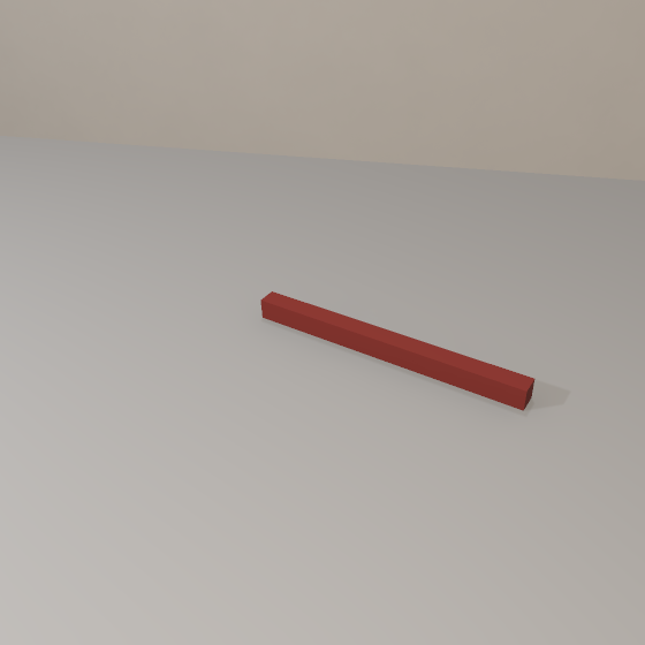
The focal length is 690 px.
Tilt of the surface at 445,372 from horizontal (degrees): 90
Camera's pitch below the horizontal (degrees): 35
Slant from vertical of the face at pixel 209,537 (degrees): 90
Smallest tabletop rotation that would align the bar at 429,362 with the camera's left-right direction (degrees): 33
